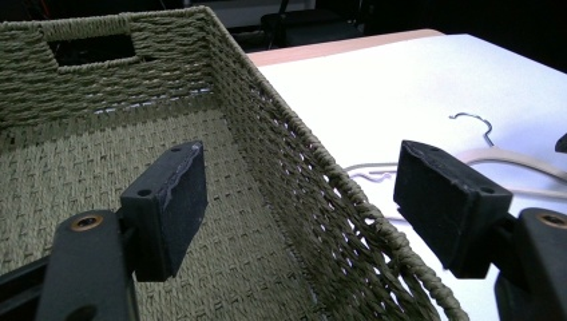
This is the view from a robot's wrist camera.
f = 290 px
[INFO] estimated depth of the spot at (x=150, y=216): 72 millimeters
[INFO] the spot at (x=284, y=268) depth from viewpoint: 233 millimeters
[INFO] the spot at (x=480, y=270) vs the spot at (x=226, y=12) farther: the spot at (x=226, y=12)
